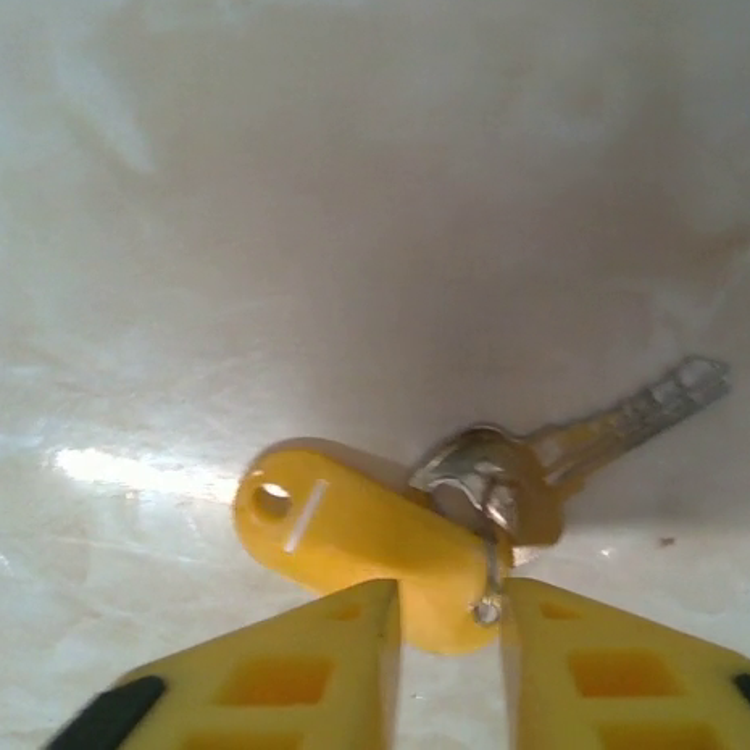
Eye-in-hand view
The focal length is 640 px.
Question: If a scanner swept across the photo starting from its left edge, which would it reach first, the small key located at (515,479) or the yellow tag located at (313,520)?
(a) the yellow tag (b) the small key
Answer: a

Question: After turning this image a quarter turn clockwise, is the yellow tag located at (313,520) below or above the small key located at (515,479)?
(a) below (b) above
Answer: b

